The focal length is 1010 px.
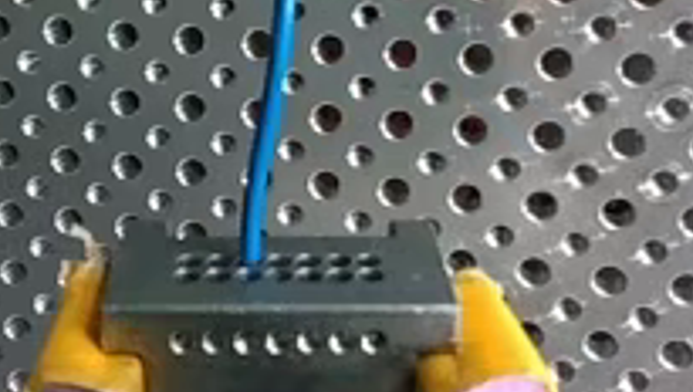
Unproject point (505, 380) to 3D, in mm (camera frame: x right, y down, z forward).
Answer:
(18, 21, 118)

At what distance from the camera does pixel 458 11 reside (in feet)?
0.885

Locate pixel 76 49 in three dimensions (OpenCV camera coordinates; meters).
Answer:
(-0.079, -0.043, 0.290)

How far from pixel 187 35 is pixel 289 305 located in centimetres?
18.1

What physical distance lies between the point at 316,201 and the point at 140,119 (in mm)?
57

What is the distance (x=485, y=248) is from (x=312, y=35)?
77mm

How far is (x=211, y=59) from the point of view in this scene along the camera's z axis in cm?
28.5

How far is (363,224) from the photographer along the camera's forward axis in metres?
0.300

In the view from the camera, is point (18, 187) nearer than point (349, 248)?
No

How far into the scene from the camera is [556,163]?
28.0 cm

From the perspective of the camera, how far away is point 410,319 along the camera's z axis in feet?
0.404

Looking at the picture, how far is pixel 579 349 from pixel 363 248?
0.600 ft

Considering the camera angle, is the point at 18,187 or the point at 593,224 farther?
the point at 18,187

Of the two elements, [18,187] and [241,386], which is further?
[18,187]

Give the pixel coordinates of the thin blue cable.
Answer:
[282, 59]

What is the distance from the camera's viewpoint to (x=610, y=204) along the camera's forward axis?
28.7 cm

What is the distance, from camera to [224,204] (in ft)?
1.000

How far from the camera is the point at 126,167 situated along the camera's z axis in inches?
12.00
